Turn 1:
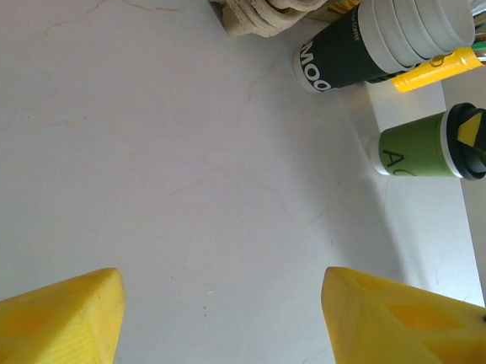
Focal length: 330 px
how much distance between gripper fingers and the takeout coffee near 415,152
390 mm
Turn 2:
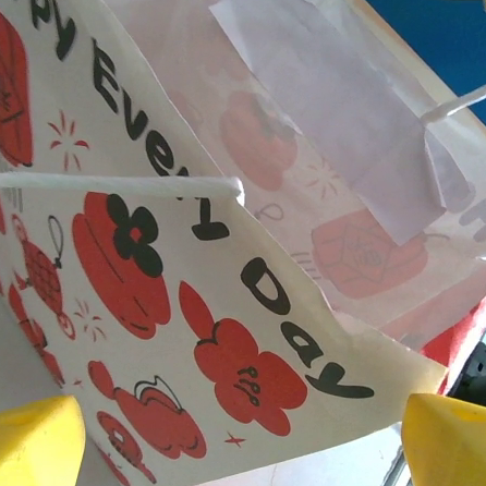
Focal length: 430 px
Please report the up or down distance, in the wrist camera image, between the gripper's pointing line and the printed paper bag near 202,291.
9 mm up
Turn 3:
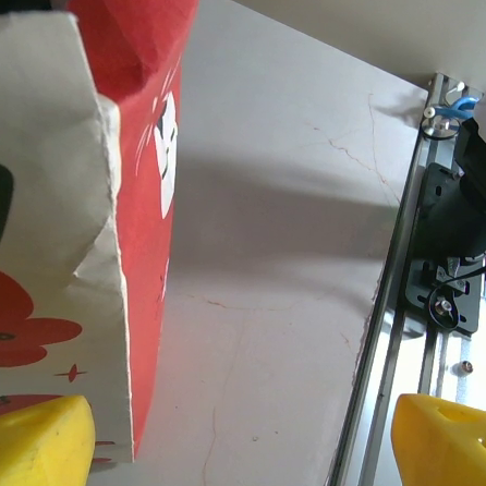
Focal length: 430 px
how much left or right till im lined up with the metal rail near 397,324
133 mm right
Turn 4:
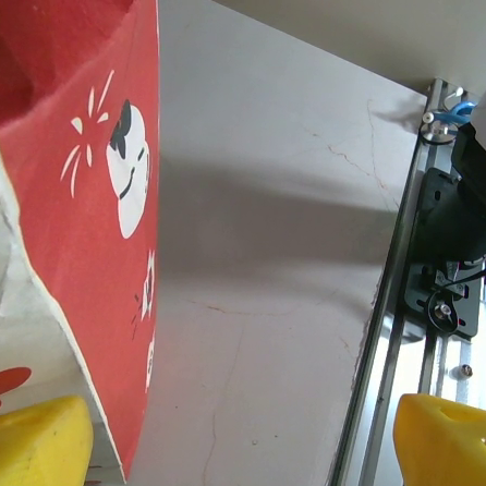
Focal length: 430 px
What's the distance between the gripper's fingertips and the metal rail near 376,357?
271 mm
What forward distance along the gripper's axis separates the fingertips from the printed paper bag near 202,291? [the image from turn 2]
38 mm
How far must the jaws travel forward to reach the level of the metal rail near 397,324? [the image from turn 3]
229 mm
